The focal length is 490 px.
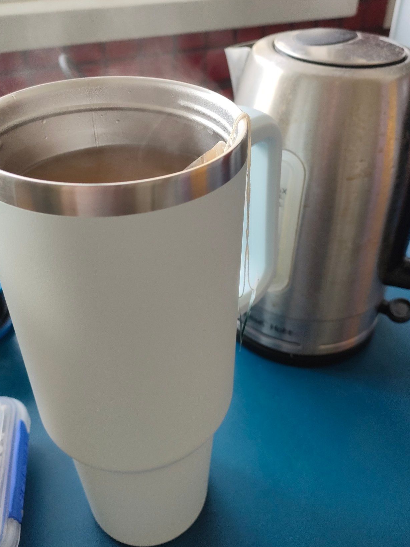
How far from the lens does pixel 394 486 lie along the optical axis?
467 mm

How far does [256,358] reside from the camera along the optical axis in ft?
1.96

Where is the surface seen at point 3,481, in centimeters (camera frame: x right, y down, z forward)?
(-17, 18, 44)

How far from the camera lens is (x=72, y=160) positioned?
1.11ft

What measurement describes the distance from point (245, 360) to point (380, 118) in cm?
31

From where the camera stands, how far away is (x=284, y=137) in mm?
460

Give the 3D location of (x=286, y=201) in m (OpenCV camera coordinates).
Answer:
(0.08, -0.07, 0.48)

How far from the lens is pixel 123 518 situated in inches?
16.5

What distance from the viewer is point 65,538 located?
1.44ft

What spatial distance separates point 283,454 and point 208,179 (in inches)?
13.8

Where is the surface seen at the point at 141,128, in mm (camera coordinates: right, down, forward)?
(-44, -101, 341)

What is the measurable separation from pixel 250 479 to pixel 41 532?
19 centimetres

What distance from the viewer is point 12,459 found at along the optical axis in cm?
46

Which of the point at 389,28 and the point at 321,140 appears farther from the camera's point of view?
the point at 389,28

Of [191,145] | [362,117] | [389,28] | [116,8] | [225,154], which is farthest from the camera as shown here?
[389,28]

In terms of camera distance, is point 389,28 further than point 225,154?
Yes

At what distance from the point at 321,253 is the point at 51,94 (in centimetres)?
30

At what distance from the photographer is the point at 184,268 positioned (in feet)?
0.86

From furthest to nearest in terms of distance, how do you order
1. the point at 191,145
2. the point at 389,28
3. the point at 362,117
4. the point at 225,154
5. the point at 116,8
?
1. the point at 389,28
2. the point at 116,8
3. the point at 362,117
4. the point at 191,145
5. the point at 225,154

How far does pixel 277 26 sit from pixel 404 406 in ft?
2.12

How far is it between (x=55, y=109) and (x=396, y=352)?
1.56 ft

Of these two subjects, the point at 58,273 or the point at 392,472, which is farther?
the point at 392,472

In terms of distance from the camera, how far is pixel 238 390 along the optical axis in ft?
1.84
